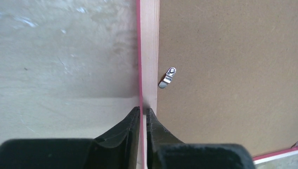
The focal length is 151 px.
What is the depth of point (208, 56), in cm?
15.4
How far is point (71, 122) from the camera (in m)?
0.159
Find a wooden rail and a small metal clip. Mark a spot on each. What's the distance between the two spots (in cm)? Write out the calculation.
Wooden rail: pixel (149, 52), depth: about 13.7 cm
Small metal clip: pixel (168, 78), depth: about 15.7 cm
Offset in the image plane: about 3.0 cm
Depth offset = 15.7 - 13.7 = 2.0 cm
Total distance = sqrt(offset in the image plane^2 + depth offset^2) = sqrt(3.0^2 + 2.0^2) = 3.6 cm
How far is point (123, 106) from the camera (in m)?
0.164
